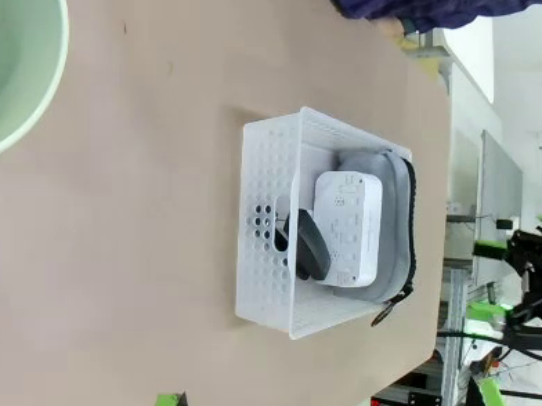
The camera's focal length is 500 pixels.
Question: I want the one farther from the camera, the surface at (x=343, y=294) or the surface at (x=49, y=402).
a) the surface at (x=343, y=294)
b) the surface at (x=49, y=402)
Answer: a)

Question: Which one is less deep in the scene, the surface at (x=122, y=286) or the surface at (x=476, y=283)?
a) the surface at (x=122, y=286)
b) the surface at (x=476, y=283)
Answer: a)

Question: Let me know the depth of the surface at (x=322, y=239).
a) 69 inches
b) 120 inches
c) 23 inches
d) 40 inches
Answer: c)

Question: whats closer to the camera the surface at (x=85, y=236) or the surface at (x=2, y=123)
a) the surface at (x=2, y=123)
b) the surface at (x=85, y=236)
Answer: a)

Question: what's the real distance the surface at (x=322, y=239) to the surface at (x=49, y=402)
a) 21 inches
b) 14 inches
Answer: b)

